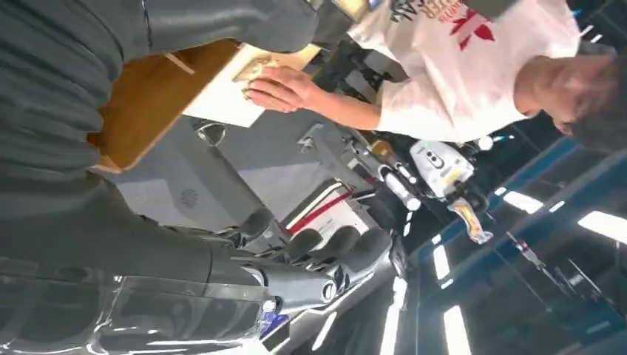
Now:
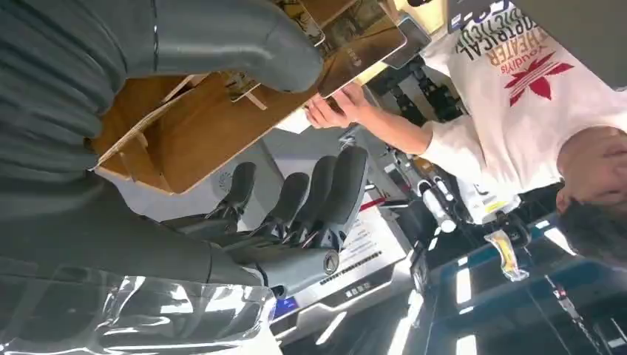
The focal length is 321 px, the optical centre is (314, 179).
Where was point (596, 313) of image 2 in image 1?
[558, 259]
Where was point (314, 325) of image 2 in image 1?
[307, 332]
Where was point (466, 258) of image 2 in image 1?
[439, 236]
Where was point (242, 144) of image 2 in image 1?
[178, 111]
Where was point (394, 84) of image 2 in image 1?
[339, 78]
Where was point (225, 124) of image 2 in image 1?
[159, 96]
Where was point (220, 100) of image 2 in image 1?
[151, 76]
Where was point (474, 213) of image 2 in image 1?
[434, 187]
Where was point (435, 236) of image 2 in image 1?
[407, 221]
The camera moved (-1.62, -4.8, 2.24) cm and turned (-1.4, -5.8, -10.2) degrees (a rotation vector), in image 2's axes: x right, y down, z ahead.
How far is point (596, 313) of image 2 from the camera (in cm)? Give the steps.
Same point in image 1: (558, 259)
Lens distortion: small
Corrected for the turn = (558, 259) rotated by (1.4, 5.8, 10.2) degrees = (592, 305)
Disparity in y = 305 − 313 = -8 px, too small to triangulate
Estimated depth ≈ 248.3 cm
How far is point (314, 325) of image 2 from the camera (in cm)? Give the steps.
Same point in image 1: (307, 332)
Lens distortion: small
Corrected for the turn = (307, 332) rotated by (1.4, 5.8, 10.2) degrees = (313, 322)
Disparity in y = 322 − 325 = -3 px, too small to triangulate
Estimated depth ≈ 496.7 cm
